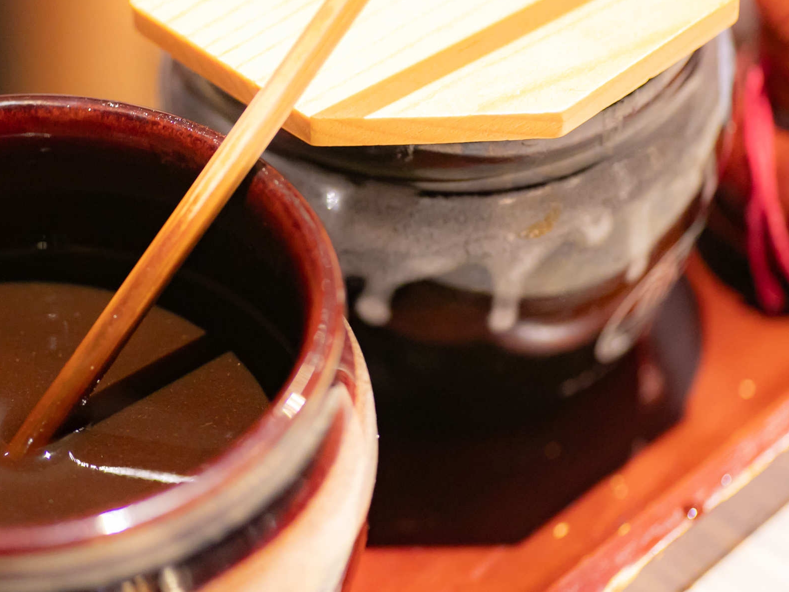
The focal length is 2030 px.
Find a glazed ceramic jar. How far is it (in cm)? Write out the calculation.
Position in the image: (508, 240)
Endpoints: (345, 270), (709, 203)
Size in the image = √((709 - 345)² + (270 - 203)²) = 370 px
True size ≈ 7.5 cm
Depth = focal length × true size / size in the image = 2030 × 7.5 / 370 = 41.1 cm
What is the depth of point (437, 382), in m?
0.429
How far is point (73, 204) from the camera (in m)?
0.387
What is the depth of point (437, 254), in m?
0.402
